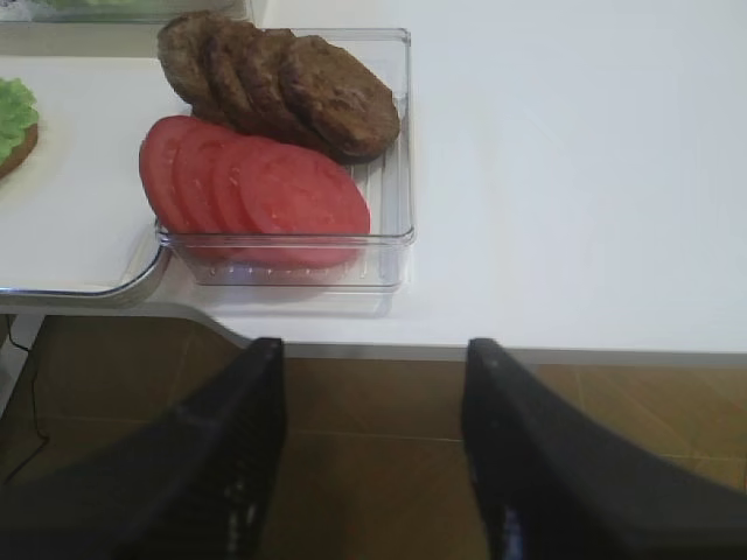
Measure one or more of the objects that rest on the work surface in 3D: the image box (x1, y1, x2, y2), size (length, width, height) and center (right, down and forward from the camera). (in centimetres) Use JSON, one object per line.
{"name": "clear plastic container", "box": [158, 29, 416, 292], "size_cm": [19.5, 12.7, 4.6], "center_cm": [-3.6, -8.3, 35.9]}

